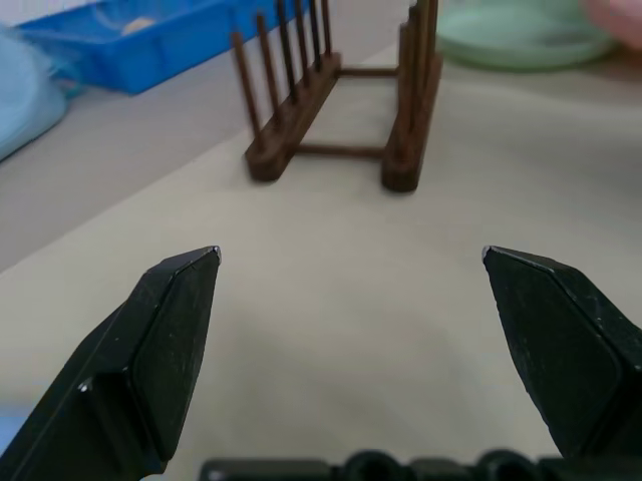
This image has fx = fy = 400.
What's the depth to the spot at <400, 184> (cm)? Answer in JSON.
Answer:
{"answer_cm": 24.1}
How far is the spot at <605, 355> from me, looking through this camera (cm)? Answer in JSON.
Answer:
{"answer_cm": 6.3}
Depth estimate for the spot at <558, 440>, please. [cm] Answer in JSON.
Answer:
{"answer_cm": 7.4}
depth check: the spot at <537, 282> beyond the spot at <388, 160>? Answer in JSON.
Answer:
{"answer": false}
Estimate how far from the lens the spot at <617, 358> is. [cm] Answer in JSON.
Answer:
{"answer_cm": 6.1}
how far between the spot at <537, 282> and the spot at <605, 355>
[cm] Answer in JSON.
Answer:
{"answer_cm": 2.1}
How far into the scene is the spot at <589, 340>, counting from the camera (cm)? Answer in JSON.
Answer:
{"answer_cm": 6.6}
